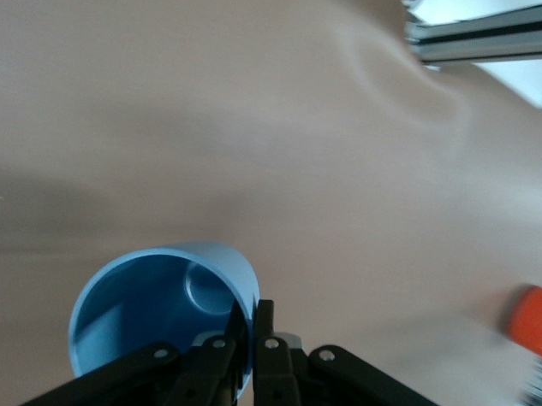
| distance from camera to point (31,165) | 0.28 m |
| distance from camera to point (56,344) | 0.33 m |
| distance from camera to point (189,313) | 0.21 m |
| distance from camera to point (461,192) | 0.64 m |
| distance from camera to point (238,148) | 0.37 m |
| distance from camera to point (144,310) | 0.18 m |
